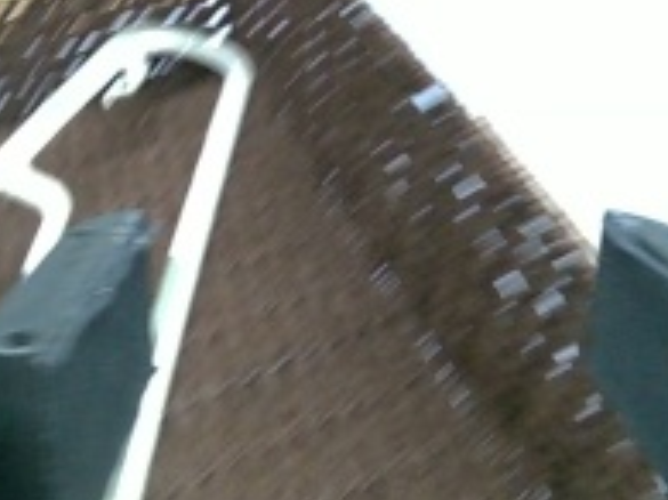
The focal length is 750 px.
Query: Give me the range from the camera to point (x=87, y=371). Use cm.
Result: around 7.7 cm
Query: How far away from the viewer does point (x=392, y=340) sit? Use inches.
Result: around 11.5 in
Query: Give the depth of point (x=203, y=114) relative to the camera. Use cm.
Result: around 36.5 cm
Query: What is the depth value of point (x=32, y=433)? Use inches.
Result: around 2.7 in
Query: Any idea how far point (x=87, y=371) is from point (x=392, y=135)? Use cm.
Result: around 19.1 cm
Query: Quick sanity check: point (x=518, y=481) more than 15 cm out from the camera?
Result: yes
